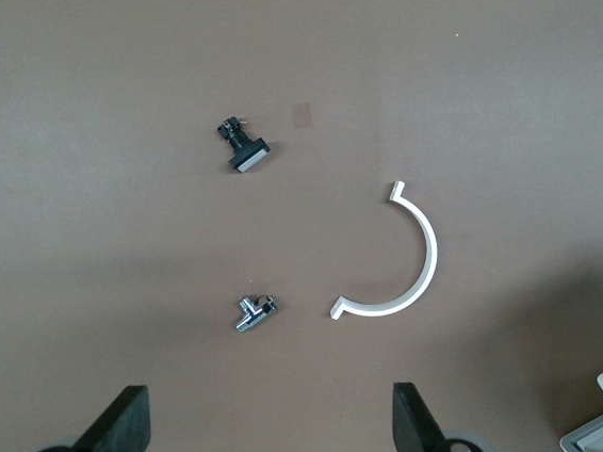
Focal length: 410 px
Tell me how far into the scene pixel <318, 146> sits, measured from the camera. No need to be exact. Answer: Approx. 53 centimeters.
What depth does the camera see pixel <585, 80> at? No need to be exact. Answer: Approx. 52 centimeters.
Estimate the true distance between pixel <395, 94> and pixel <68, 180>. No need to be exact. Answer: Approx. 44 centimeters.
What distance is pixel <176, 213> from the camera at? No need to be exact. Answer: Approx. 54 centimeters.
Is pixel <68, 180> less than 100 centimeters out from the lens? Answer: Yes.
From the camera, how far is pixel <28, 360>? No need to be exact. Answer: Approx. 56 centimeters.
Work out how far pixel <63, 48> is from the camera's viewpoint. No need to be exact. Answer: Approx. 52 centimeters.
